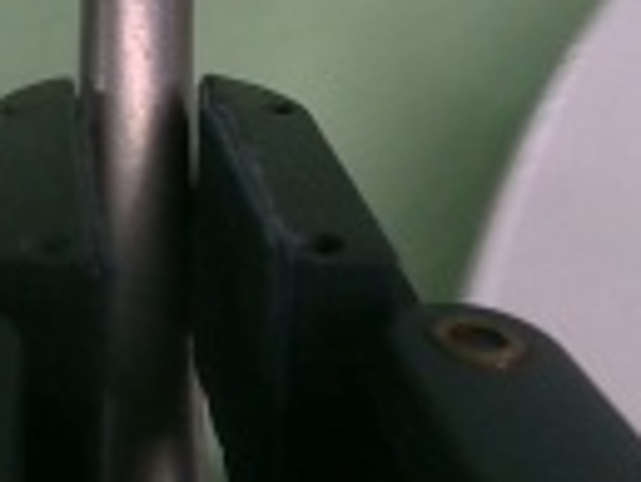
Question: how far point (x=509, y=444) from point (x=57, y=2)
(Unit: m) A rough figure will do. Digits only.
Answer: 0.10

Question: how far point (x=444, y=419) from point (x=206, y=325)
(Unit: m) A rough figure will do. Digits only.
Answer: 0.03

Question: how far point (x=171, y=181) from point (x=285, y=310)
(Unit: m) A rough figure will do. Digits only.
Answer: 0.03

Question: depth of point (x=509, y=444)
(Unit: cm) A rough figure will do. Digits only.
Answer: 7

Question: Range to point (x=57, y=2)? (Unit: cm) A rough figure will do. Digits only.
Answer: 15

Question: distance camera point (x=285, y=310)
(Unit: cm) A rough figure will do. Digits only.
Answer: 8

